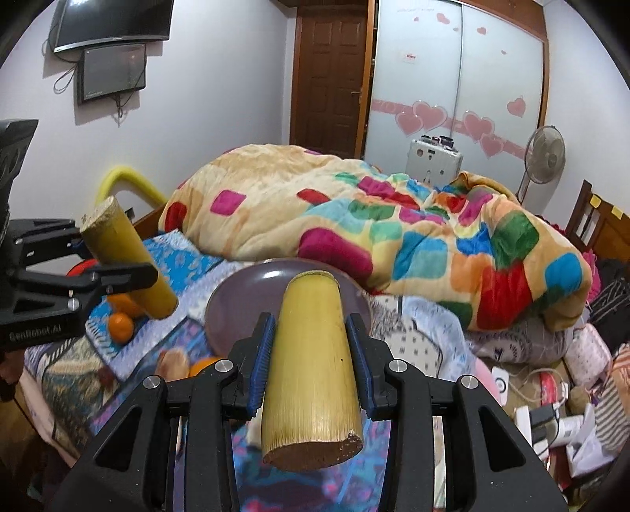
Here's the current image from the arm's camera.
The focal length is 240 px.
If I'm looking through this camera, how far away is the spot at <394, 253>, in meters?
Estimated at 0.489 m.
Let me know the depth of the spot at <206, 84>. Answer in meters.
Around 1.289 m.
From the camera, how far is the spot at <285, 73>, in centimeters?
It's roughly 212.6 cm from the lens.
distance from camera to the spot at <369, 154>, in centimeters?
It's about 183.8 cm away.
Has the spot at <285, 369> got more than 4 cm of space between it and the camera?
yes
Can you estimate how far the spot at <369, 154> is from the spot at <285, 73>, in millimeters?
approx 1461 mm
